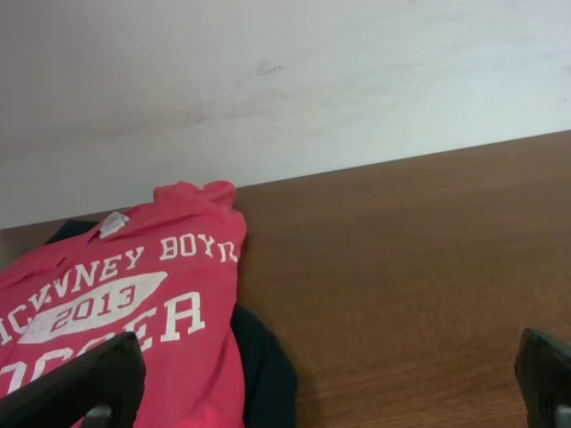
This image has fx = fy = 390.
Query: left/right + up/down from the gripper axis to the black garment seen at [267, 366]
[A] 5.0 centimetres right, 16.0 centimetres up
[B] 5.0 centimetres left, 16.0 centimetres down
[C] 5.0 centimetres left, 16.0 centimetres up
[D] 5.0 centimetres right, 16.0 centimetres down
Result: B
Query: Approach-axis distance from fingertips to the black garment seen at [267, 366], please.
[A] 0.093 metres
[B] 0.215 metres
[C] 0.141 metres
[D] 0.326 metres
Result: C
